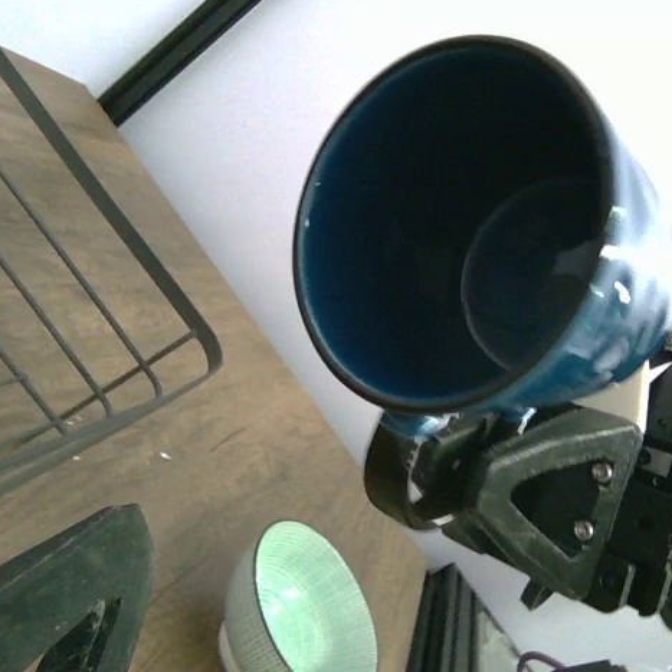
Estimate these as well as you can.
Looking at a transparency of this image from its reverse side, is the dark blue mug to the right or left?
Left
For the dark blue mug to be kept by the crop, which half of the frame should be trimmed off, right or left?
Left
